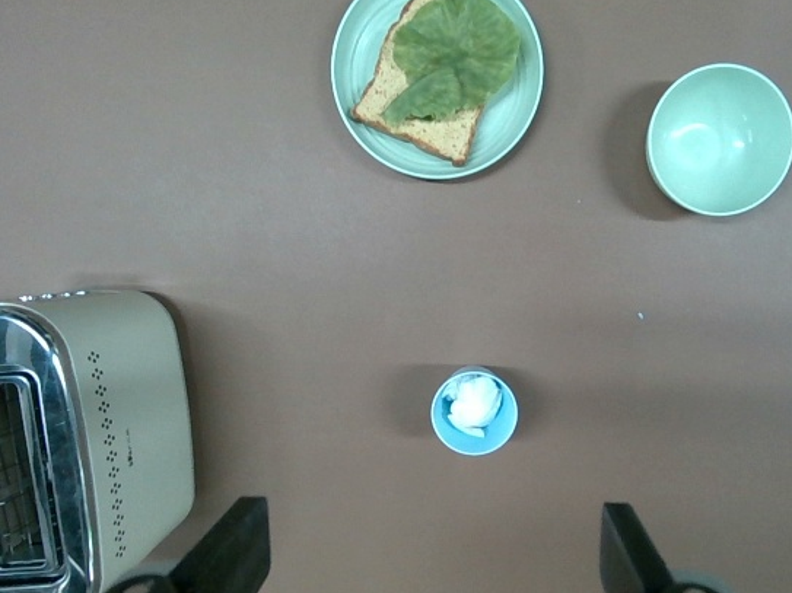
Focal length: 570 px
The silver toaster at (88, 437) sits 37.6 cm from the gripper's fingertips.
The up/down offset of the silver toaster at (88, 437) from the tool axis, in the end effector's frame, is 4.8 cm down.
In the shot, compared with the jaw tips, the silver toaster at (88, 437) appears higher.
